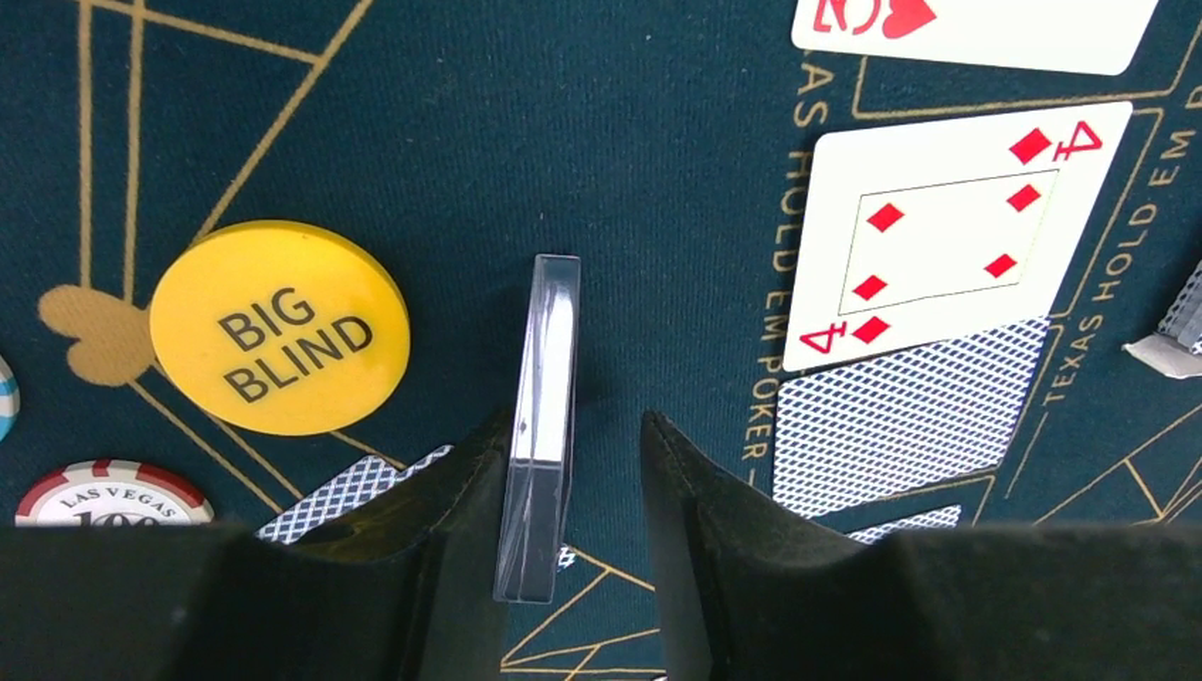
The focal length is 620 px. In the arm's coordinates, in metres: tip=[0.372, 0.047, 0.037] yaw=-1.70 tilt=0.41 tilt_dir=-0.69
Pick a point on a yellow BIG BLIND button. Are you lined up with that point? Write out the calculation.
Yellow BIG BLIND button: at (279, 328)
Where the gripper would land: (571, 394)
Offset right in the image ~ -0.062 m
Offset up in the image ~ 0.029 m
Image right, in the arm's axes = (cos(yaw), sin(yaw)) = (cos(-1.70), sin(-1.70)) = (-0.129, -0.992)
Image up, in the arm's axes = (-sin(yaw), cos(yaw)) = (0.992, -0.129)
Move = offset right * image right + offset up * image up = -0.062 * (-0.129, -0.992) + 0.029 * (0.992, -0.129) = (0.037, 0.058) m
Goal = tip + move = (0.372, 0.047) + (0.037, 0.058) = (0.409, 0.105) m
Distance to move = sqrt(0.037**2 + 0.058**2) = 0.069 m
Lined up (within 0.02 m)? 0.069 >= 0.02, so no
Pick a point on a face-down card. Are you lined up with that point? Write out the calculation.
Face-down card: at (907, 412)
Where the gripper would land: (571, 394)
Offset right in the image ~ 0.107 m
Offset up in the image ~ -0.022 m
Image right, in the arm's axes = (cos(yaw), sin(yaw)) = (cos(-1.70), sin(-1.70)) = (-0.129, -0.992)
Image up, in the arm's axes = (-sin(yaw), cos(yaw)) = (0.992, -0.129)
Move = offset right * image right + offset up * image up = 0.107 * (-0.129, -0.992) + (-0.022) * (0.992, -0.129) = (-0.036, -0.103) m
Goal = tip + move = (0.372, 0.047) + (-0.036, -0.103) = (0.336, -0.056) m
Distance to move = sqrt((-0.036)**2 + (-0.103)**2) = 0.109 m
Lined up (within 0.02 m)? 0.109 >= 0.02, so no
